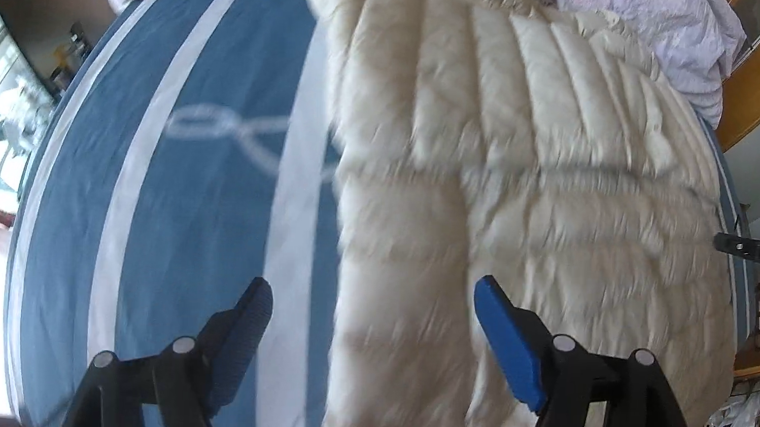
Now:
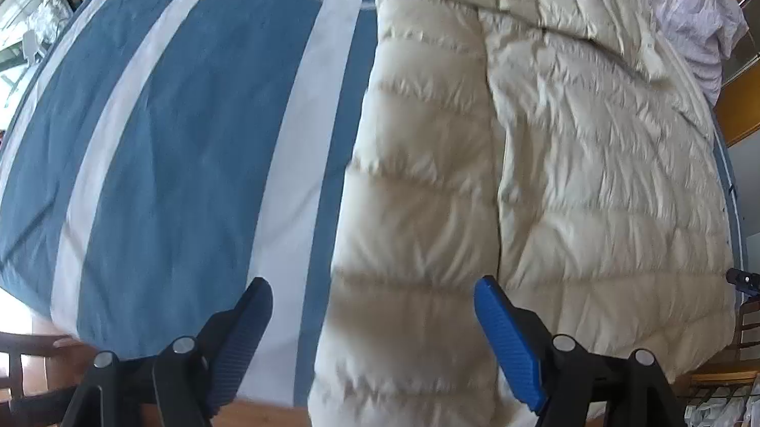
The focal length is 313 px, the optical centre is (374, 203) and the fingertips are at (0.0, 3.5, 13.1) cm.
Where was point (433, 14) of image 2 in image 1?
[403, 207]
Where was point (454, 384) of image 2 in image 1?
out of view
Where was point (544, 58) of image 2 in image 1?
[538, 226]
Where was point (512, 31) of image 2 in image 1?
[501, 191]
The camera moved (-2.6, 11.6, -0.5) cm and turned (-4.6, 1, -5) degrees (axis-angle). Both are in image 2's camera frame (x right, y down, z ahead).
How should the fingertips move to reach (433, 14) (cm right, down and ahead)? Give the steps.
Same point in image 1: (403, 207)
Lens distortion: too large to triangulate
Depth ≈ 17.9 cm
Right of the camera ≈ 3.9 cm
Down from the camera ≈ -12.6 cm
From the fingertips = (right, down, depth) − fingertips = (3.9, -12.6, 17.9) − (0.0, 3.5, 13.1) = (3.9, -16.1, 4.8) cm
Between the fingers? no
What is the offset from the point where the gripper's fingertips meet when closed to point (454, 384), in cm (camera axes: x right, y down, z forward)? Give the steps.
Same point in image 1: out of view, so can't triangulate
Depth ≈ 12.2 cm
Right of the camera ≈ 3.7 cm
Down from the camera ≈ 8.3 cm
From the fingertips = (right, down, depth) − fingertips = (3.7, 8.3, 12.2) − (0.0, 3.5, 13.1) = (3.7, 4.8, -0.9) cm
Between the fingers? no
